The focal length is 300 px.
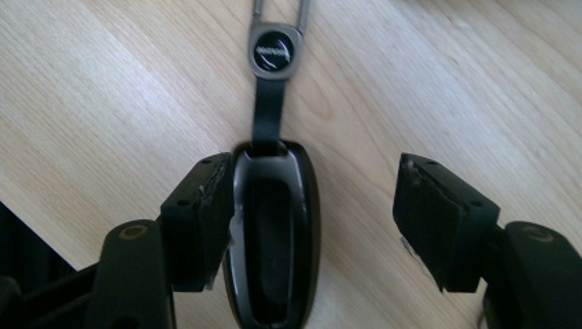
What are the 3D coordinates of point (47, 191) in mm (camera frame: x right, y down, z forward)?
(-110, 12, 134)

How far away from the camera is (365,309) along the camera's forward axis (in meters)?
0.139

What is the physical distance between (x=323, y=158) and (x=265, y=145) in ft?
0.093

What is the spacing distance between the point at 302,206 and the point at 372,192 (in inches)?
1.40

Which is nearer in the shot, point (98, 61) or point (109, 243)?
point (109, 243)

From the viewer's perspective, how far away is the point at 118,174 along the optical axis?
132 mm

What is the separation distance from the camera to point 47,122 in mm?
129

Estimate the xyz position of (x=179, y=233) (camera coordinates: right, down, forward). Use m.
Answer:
(-0.025, 0.016, 0.067)

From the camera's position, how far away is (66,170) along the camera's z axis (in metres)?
0.132

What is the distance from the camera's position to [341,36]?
0.396 ft

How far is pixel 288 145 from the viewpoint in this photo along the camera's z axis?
0.114m

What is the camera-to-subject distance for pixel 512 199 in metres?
0.129

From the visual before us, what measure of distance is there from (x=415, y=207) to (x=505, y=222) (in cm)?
7.5

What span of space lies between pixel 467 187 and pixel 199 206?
0.216 ft

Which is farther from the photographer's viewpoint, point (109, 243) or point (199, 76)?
point (199, 76)

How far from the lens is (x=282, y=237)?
0.385 ft

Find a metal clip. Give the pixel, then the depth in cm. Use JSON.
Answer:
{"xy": [273, 52], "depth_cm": 11.3}

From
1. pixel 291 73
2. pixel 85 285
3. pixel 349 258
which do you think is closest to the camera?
pixel 85 285

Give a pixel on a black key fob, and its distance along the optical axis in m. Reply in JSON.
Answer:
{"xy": [275, 232], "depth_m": 0.117}
